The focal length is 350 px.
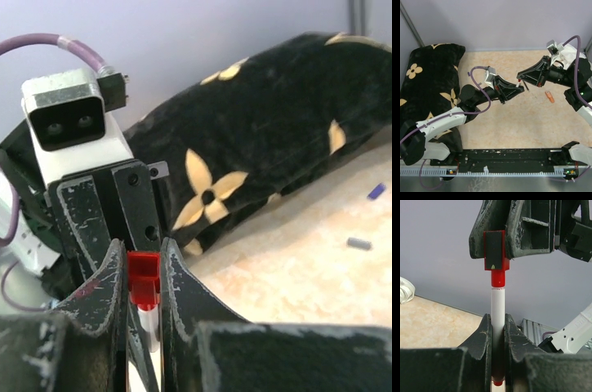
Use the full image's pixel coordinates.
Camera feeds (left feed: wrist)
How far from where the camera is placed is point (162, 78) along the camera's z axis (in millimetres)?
769

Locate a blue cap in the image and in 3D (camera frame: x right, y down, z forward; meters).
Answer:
(376, 192), at (0.304, -0.006, 0.635)

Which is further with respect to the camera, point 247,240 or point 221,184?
point 247,240

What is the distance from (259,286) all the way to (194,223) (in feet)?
0.48

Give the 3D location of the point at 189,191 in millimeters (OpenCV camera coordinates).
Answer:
(-13, -7, 579)

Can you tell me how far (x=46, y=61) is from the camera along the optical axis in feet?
2.20

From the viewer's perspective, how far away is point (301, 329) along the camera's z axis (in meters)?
0.04

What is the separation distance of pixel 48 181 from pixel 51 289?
16.78 inches

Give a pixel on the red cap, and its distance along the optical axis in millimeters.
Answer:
[142, 268], 106 millimeters

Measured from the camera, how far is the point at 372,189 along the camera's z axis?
0.65 metres

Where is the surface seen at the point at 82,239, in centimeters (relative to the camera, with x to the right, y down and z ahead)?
(-6.4, 2.5, 19.3)

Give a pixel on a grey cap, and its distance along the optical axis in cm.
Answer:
(359, 243), 57.4 cm

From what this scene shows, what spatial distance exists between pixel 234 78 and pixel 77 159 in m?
0.49

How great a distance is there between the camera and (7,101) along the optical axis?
2.258 feet

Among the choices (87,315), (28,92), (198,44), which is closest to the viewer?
(87,315)

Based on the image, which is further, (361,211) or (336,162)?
(336,162)

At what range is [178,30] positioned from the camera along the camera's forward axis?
71.8 centimetres

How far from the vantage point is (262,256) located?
0.62 m

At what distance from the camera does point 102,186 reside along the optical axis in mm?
207

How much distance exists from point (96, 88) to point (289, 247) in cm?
49.7
